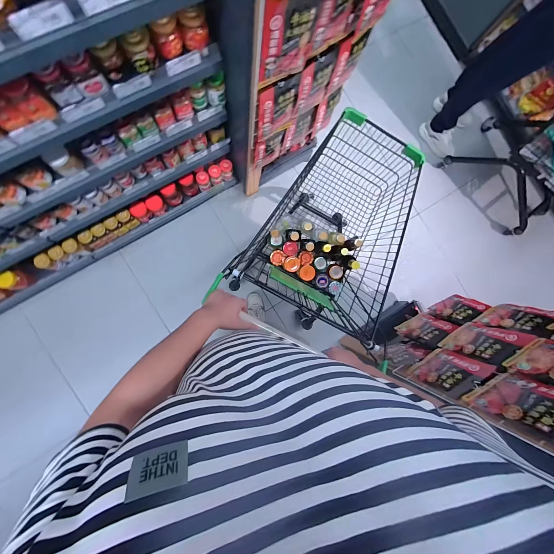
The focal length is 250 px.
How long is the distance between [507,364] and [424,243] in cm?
110.2

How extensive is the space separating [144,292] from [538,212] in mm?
2451

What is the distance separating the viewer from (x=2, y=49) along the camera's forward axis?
46.9 cm

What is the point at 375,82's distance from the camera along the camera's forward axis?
1.836m

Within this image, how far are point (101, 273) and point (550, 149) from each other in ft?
7.525

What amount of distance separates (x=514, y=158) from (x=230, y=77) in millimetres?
1445

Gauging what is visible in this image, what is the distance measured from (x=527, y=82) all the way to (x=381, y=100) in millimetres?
809

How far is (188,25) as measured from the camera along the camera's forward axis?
644 millimetres

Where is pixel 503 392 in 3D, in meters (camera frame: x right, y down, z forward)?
(0.554, 0.284, 0.619)

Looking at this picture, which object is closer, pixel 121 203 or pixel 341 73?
pixel 341 73

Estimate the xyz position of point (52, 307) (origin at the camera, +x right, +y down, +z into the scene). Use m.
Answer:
(-1.206, 0.166, 1.313)

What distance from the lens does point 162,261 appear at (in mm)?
1447

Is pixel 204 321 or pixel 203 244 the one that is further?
pixel 203 244

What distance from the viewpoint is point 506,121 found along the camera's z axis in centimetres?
159.7

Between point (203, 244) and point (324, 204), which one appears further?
point (203, 244)

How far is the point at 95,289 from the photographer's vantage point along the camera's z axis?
4.454 feet

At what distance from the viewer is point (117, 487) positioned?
19.1 centimetres

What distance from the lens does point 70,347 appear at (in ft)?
4.825

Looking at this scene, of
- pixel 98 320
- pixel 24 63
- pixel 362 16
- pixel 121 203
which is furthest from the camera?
pixel 98 320

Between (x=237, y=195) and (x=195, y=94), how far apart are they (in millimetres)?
645

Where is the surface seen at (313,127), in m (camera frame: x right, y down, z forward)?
(0.163, -0.684, 1.144)

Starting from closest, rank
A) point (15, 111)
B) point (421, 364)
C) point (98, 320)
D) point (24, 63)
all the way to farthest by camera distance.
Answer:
point (24, 63), point (15, 111), point (421, 364), point (98, 320)

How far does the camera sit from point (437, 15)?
5.426 feet
